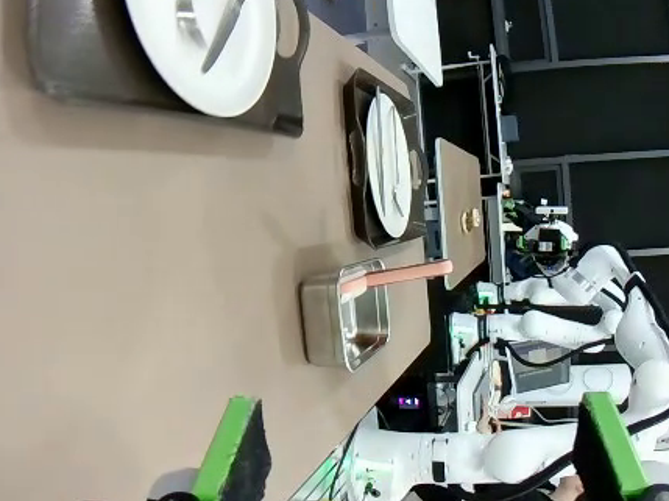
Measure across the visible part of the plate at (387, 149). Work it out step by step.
Actual size: about 25.6 cm
Edge pixels: (380, 92), (396, 238)
Size in pixels = sqrt((396 - 380)^2 + (238 - 92)^2) = 147 px
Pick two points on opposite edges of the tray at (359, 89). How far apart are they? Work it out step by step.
Actual size: about 28.5 cm
Edge pixels: (381, 81), (393, 243)
Size in pixels = sqrt((393 - 381)^2 + (243 - 81)^2) = 162 px
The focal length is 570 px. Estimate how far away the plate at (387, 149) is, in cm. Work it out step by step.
Distance from the camera = focal length * actual size / size in pixels = 570 * 25.6 / 147 = 99.3 cm
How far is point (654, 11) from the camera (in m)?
3.959
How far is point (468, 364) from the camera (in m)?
2.453
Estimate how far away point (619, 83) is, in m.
4.158
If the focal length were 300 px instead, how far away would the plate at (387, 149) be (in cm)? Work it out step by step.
Distance from the camera = focal length * actual size / size in pixels = 300 * 25.6 / 147 = 52.2 cm
